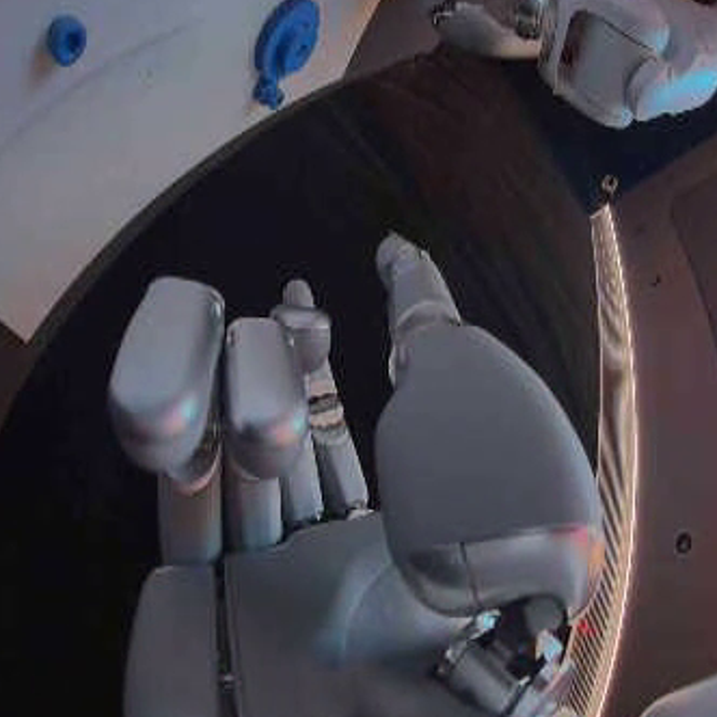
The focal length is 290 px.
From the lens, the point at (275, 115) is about 245mm away.
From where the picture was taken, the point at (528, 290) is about 1120mm away.
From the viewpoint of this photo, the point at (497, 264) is 1022mm away.
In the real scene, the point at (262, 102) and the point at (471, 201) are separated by 1005mm, point to point.
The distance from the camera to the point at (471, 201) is 1001mm.
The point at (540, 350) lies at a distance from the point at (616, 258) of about 1425mm.
